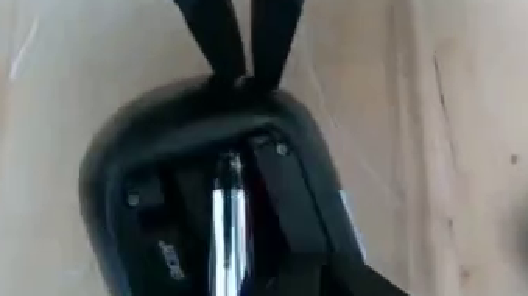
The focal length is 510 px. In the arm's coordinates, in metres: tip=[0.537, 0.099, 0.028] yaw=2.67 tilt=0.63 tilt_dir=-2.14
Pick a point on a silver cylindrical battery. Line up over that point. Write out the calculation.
Silver cylindrical battery: pixel (225, 242)
Spot straight below the gripper: (304, 283)
Error right in the picture ≈ -0.022 m
Error up in the picture ≈ 0.007 m
Picture right, in the arm's axes = (cos(yaw), sin(yaw)) = (cos(2.67), sin(2.67)) = (-0.891, 0.454)
Picture up, in the arm's axes = (-sin(yaw), cos(yaw)) = (-0.454, -0.891)
Move = error right · picture right + error up · picture up = -0.022 · (-0.891, 0.454) + 0.007 · (-0.454, -0.891) = (0.016, -0.016) m
New position = tip + move = (0.537, 0.099) + (0.016, -0.016) = (0.553, 0.083) m
Length of the move = √(0.016² + (-0.016)²) = 0.023 m
Lined up already (within 0.02 m)? 0.023 ≥ 0.02, so no
